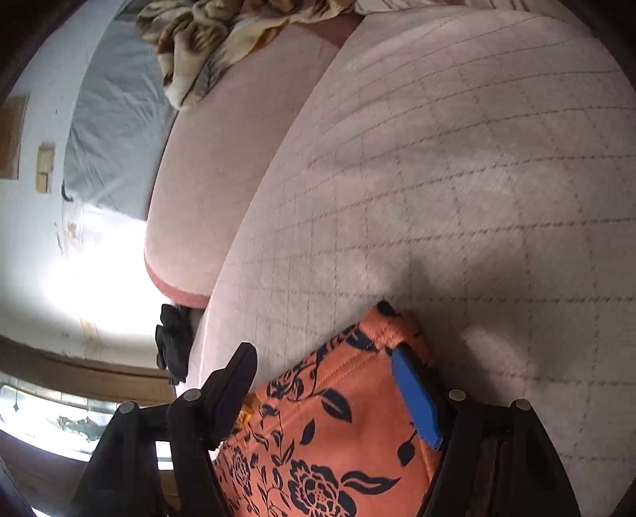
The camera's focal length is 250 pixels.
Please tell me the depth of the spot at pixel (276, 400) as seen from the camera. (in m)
0.199 m
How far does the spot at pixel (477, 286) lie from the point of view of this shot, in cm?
9.9 cm
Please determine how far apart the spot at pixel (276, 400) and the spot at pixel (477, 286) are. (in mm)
184 mm
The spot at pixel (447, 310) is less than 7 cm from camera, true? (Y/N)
N
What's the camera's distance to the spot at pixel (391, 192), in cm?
15.0 cm
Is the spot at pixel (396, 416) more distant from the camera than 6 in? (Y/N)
N
